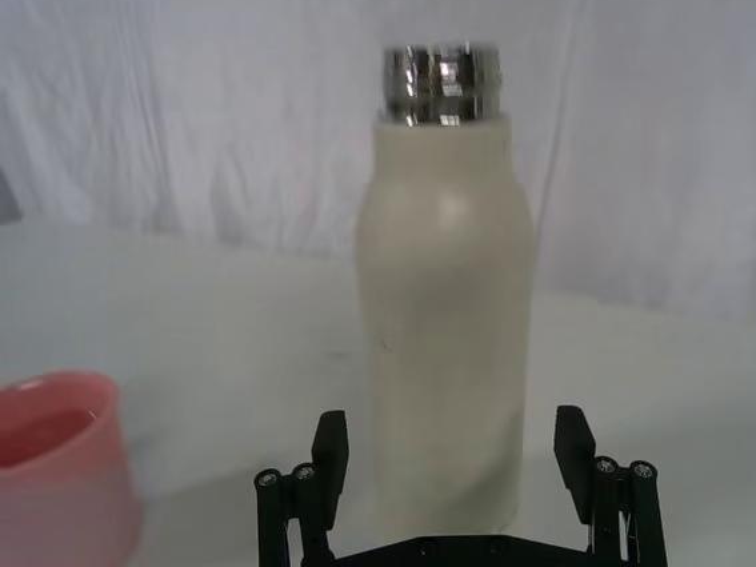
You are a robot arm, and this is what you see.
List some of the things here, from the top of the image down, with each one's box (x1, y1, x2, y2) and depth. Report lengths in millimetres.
- cream bottle: [356, 44, 536, 539]; 170 mm
- pink cup: [0, 372, 143, 567]; 212 mm

